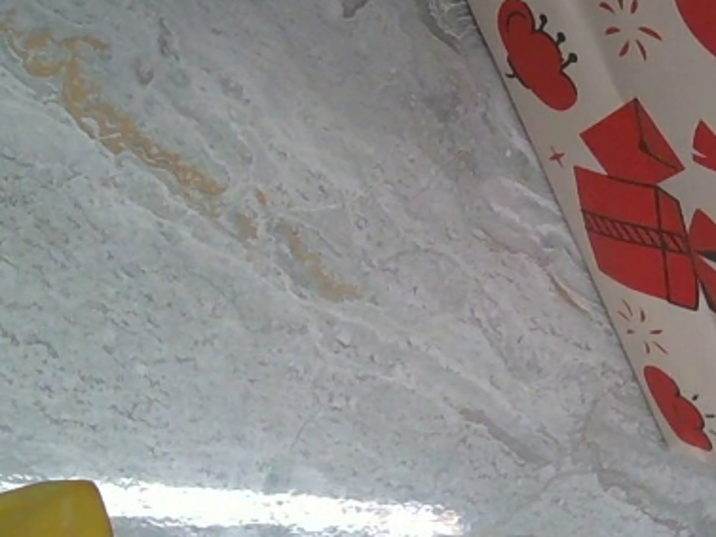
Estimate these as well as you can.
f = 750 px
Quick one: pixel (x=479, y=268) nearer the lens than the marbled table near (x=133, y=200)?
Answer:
no
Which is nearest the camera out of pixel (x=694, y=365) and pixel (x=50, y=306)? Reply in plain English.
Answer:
Pixel (x=50, y=306) is closer.
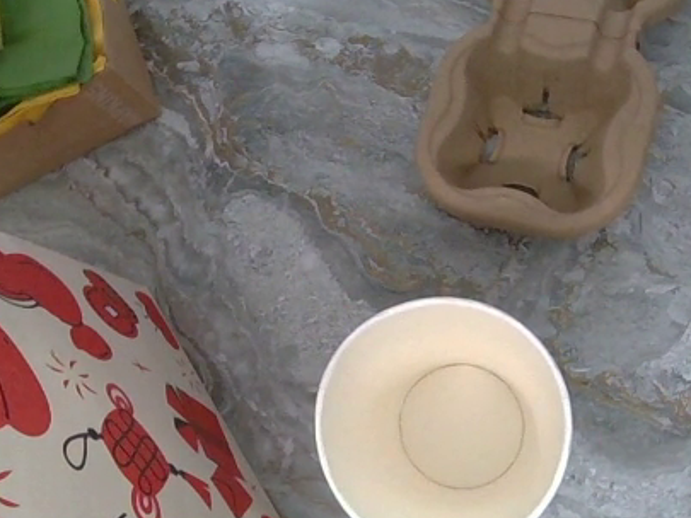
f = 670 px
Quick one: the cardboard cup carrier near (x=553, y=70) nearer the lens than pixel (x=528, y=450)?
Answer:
no
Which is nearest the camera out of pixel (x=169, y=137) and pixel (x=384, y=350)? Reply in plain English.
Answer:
Pixel (x=384, y=350) is closer.
